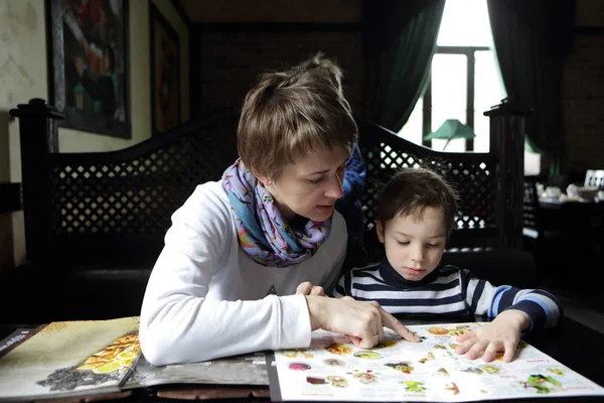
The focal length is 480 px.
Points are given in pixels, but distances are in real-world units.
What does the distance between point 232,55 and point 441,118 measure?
2.47 metres

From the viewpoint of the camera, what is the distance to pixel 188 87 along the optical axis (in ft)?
16.7

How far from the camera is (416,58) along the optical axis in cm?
521

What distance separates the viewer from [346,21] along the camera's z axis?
5.23 metres

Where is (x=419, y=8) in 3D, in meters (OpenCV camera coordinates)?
(1.27, -2.09, 5.16)

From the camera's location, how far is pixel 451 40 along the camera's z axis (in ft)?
18.0

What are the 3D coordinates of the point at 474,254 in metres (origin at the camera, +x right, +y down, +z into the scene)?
(0.57, 0.18, 1.58)

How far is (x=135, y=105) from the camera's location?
10.2 feet

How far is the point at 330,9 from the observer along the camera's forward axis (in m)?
5.22

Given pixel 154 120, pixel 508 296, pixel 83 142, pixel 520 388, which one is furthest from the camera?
pixel 154 120

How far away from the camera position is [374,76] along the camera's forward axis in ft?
17.0

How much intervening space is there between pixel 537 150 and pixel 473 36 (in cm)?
149

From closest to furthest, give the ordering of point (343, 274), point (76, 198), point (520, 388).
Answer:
point (520, 388) < point (343, 274) < point (76, 198)

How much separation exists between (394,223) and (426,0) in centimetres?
481

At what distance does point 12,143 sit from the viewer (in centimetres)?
158

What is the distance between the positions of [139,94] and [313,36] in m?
2.59

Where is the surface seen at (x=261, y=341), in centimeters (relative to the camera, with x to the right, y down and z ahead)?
(-6, 20, 69)

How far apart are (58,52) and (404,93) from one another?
13.0 ft

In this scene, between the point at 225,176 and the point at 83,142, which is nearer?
the point at 225,176

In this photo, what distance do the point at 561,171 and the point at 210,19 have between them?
13.8ft

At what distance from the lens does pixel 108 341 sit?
2.51 feet

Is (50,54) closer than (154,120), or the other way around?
(50,54)

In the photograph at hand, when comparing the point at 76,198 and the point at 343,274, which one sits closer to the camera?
the point at 343,274
